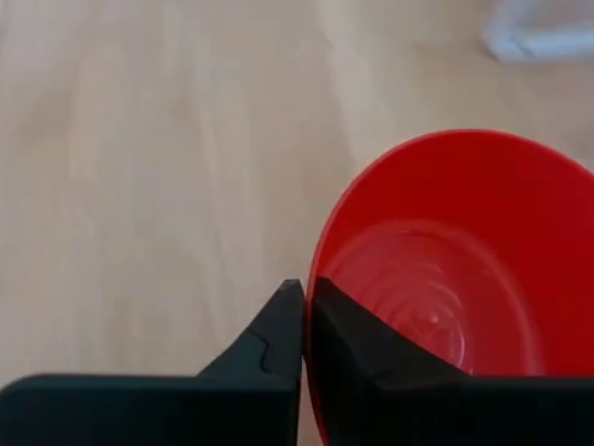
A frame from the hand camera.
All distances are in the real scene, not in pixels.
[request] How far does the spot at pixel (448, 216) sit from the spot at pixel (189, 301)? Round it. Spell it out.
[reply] Ten centimetres
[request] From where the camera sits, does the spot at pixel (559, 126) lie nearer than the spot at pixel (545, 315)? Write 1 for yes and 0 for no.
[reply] 0
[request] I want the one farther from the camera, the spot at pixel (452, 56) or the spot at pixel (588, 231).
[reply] The spot at pixel (452, 56)
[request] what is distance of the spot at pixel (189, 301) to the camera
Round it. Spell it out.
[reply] Sixteen centimetres
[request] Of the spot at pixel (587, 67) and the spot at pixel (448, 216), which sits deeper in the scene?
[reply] The spot at pixel (587, 67)
